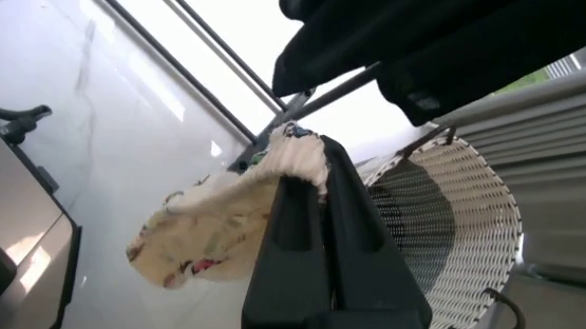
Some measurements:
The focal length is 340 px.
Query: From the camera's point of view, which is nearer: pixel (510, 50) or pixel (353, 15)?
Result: Pixel (510, 50)
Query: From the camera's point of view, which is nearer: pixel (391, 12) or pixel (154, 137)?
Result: Pixel (391, 12)
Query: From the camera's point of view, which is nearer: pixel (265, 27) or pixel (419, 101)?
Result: Pixel (419, 101)
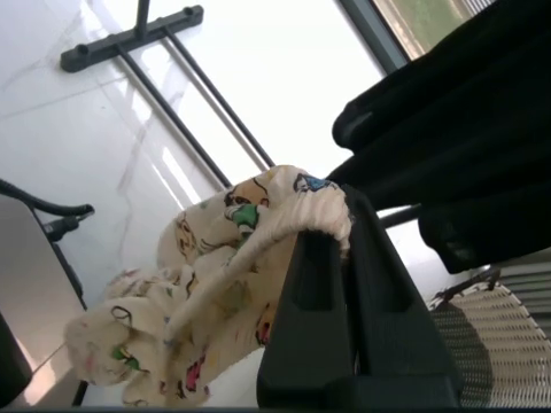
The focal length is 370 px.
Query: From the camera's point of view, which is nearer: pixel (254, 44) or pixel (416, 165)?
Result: Pixel (416, 165)
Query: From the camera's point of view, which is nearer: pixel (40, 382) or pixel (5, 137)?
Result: Pixel (40, 382)
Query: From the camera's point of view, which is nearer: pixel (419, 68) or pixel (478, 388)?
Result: Pixel (419, 68)
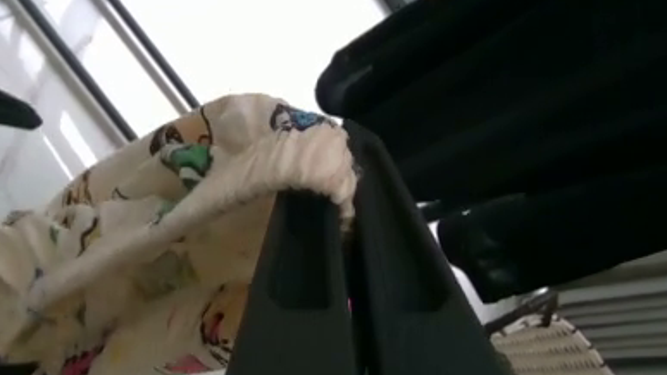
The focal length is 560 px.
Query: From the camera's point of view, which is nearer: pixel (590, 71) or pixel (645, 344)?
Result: Pixel (590, 71)
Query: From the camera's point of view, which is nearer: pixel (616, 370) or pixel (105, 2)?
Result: Pixel (105, 2)
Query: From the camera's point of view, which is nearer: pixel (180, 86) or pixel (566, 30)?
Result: Pixel (566, 30)
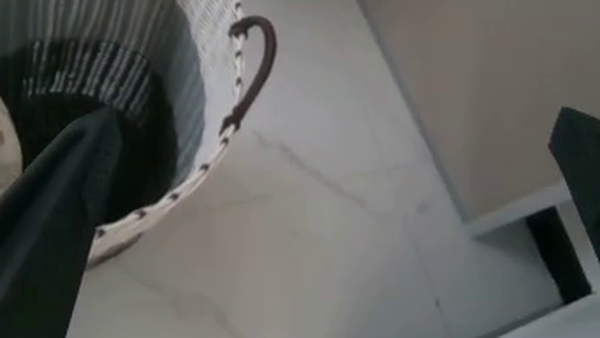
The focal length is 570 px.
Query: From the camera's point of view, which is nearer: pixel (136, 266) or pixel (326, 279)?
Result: Pixel (136, 266)
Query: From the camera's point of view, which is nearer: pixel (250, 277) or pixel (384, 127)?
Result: Pixel (250, 277)
